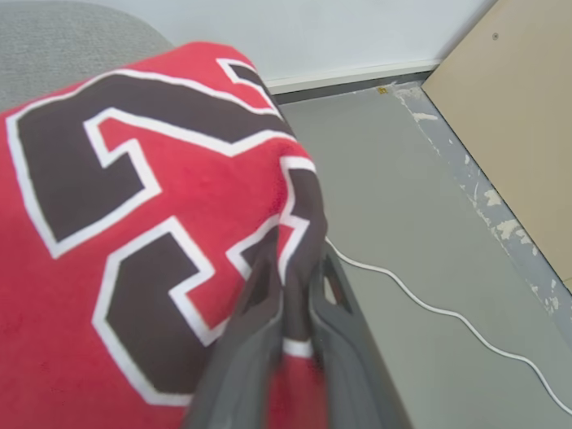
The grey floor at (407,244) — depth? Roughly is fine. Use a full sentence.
The range from the camera to the grey floor at (407,244) is 0.76 meters.
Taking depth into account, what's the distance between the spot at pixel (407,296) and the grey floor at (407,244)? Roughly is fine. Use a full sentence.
The spot at pixel (407,296) and the grey floor at (407,244) sit about 0.11 meters from each other.
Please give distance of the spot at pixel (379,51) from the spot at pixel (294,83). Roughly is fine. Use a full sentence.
The distance of the spot at pixel (379,51) from the spot at pixel (294,83) is about 0.19 meters.
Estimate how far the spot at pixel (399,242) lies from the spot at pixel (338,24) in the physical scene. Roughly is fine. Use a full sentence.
Between the spot at pixel (338,24) and the spot at pixel (399,242), the distance is 0.40 meters.
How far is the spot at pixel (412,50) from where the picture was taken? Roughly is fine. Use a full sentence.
The image puts the spot at pixel (412,50) at a depth of 0.82 meters.
